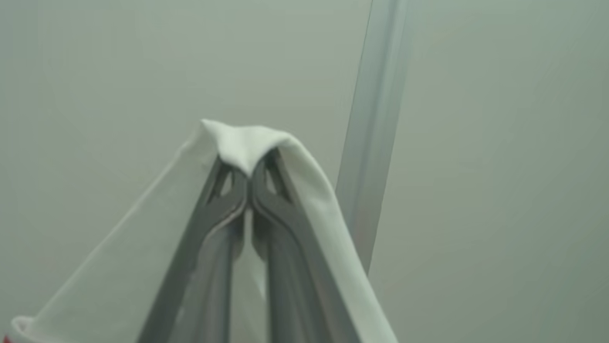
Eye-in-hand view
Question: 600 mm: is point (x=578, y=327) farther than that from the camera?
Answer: yes

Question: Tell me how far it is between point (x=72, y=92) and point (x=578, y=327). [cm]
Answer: 92.0 cm

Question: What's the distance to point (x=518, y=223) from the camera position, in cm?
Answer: 67.7 cm

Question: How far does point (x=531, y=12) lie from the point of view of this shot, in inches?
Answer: 24.6 in

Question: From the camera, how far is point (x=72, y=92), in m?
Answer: 0.330 m

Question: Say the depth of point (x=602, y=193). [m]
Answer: 0.779 m

